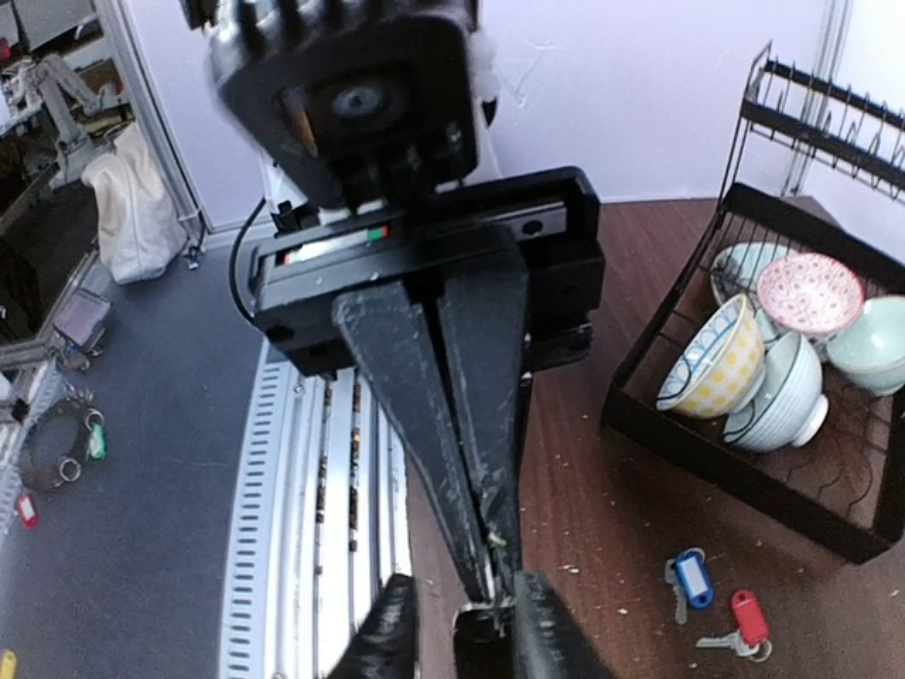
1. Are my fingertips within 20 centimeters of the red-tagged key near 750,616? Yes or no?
No
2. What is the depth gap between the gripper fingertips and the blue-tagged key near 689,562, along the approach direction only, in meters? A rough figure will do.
0.16 meters
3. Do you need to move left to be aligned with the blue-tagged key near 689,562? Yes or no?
No
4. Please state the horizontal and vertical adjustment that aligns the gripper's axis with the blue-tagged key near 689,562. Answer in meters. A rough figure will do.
Right by 0.18 meters and down by 0.20 meters
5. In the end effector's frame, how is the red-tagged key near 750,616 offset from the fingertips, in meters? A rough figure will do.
Right by 0.22 meters, down by 0.22 meters and forward by 0.11 meters
